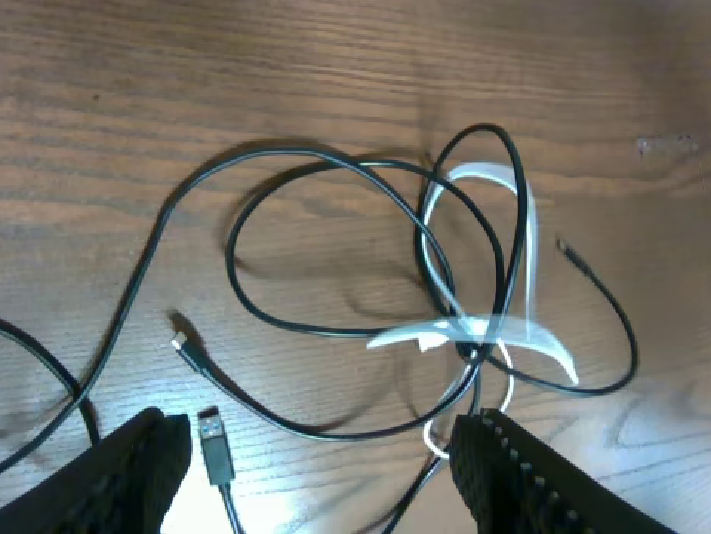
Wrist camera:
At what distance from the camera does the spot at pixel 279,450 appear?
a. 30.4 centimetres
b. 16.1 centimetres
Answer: a
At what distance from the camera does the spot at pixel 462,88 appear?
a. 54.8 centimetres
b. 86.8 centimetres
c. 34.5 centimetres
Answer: c
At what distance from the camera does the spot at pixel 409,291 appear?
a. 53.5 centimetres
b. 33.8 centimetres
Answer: b
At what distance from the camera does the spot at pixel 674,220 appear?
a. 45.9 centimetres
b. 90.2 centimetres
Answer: a
